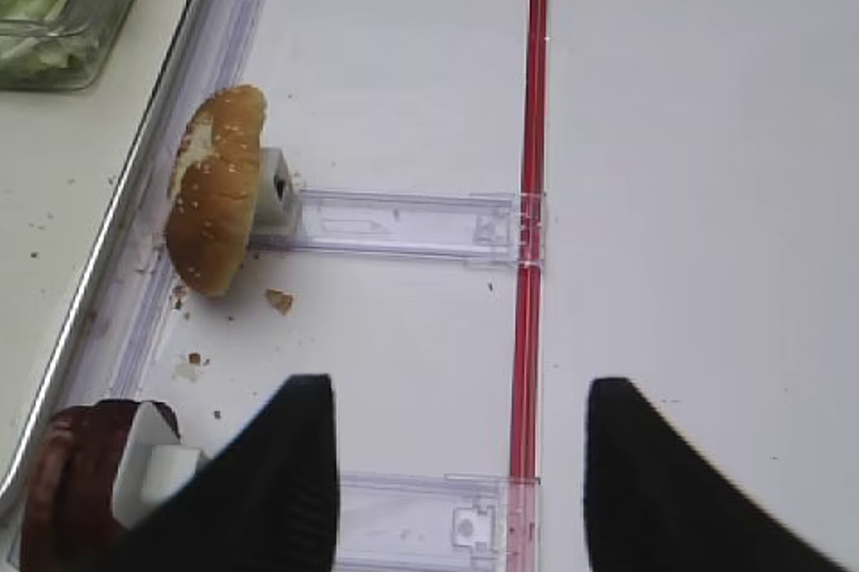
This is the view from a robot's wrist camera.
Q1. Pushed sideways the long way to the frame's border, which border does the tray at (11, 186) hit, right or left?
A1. Right.

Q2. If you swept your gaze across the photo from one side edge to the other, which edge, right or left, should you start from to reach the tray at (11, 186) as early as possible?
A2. Left.

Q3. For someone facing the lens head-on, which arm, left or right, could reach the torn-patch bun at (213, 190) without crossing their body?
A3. Right.

